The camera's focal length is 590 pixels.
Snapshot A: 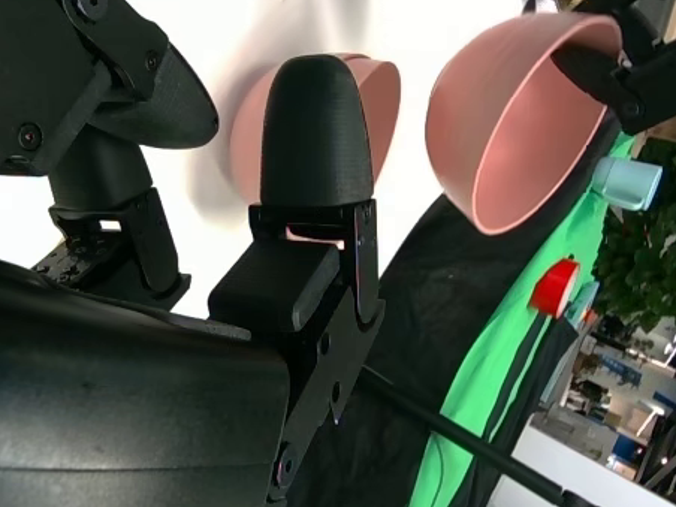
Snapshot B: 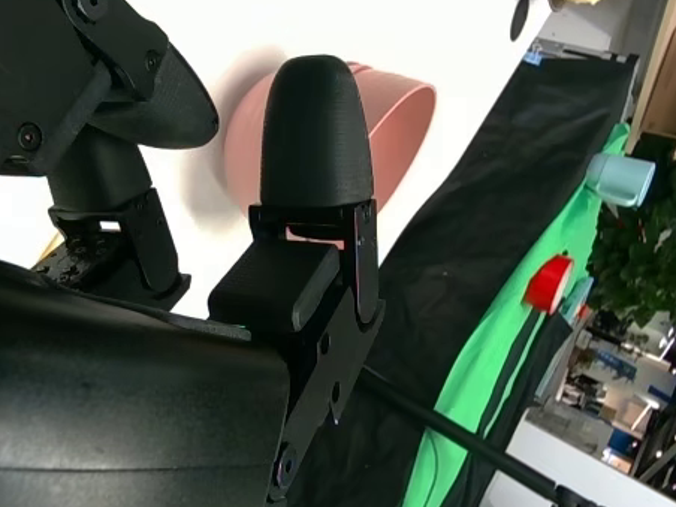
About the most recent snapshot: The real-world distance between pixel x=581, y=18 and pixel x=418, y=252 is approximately 131.0 centimetres.
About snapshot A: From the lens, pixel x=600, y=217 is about 113.7 centimetres away.
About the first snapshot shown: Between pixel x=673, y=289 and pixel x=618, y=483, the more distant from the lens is pixel x=673, y=289.
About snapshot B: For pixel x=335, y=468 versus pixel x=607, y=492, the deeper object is pixel x=607, y=492.
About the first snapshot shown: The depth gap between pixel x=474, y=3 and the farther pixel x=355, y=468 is 27.0 centimetres.
